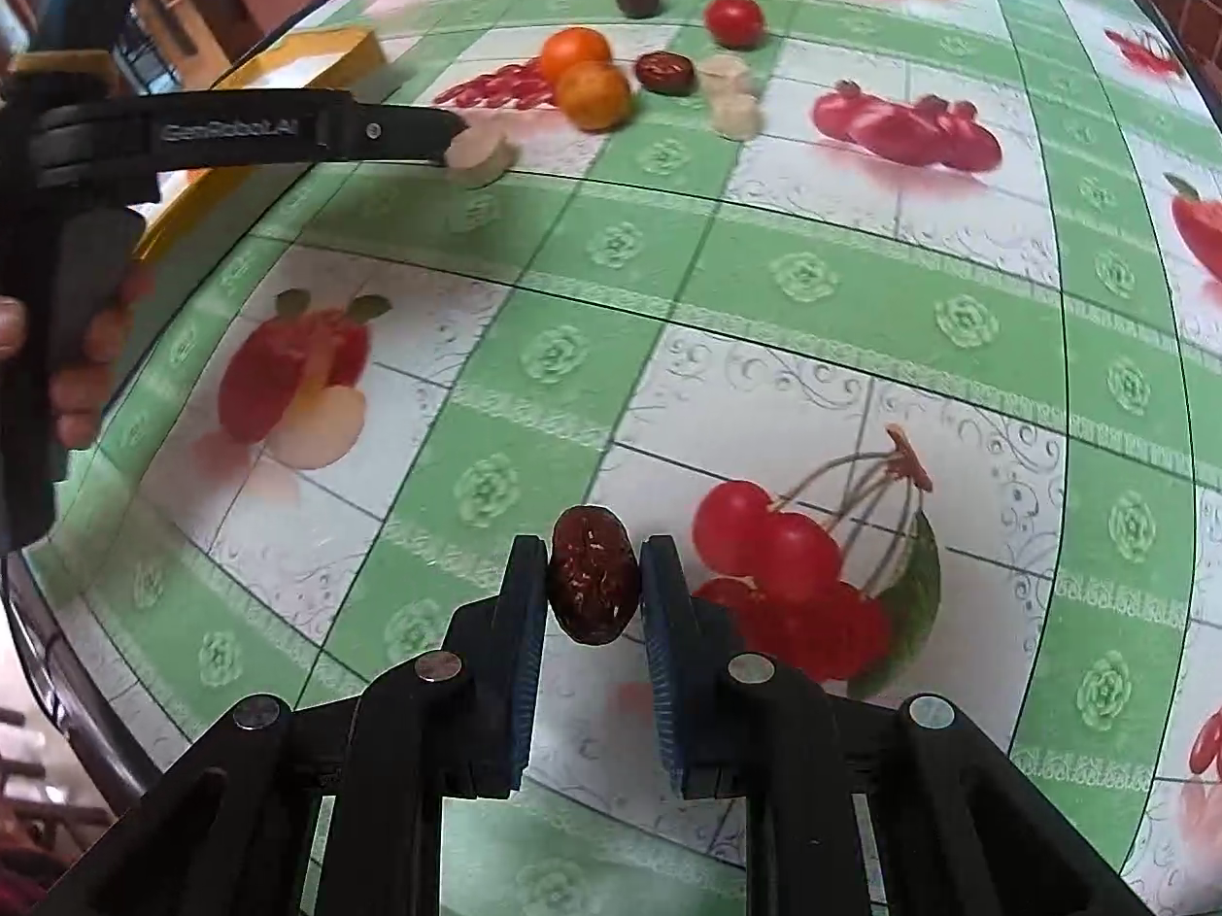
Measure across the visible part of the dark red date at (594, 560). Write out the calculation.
Physical size ≈ 3.1 cm
Endpoints: (594, 505), (594, 646)
Size in the image = 646 - 505 = 141 px
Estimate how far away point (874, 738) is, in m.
0.065
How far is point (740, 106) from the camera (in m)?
0.218
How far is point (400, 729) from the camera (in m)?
0.065
